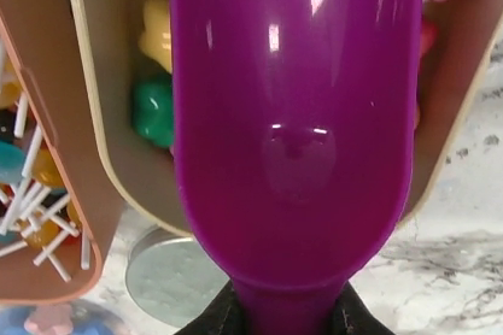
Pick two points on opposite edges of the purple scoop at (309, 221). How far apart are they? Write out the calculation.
Real size ≈ 5.1 cm
Edge pixels: (189, 221), (396, 221)
Size in pixels = 396 - 189 = 207 px
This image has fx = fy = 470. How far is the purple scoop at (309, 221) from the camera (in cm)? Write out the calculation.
Distance from the camera = focal length · real size / size in pixels = 470 · 5.1 / 207 = 11.6 cm
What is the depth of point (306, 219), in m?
0.124
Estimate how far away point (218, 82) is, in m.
0.118
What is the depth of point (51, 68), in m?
0.132
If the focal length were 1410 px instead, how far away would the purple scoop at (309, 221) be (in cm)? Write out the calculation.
Distance from the camera = focal length · real size / size in pixels = 1410 · 5.1 / 207 = 34.7 cm
